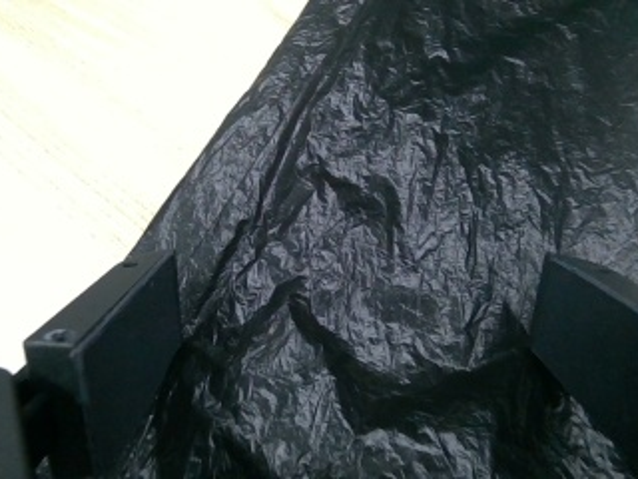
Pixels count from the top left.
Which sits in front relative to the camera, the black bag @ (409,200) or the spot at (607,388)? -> the spot at (607,388)
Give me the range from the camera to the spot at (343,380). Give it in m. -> 0.098 metres
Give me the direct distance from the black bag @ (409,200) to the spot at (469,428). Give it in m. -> 0.059 metres
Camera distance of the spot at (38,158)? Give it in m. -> 0.127 metres
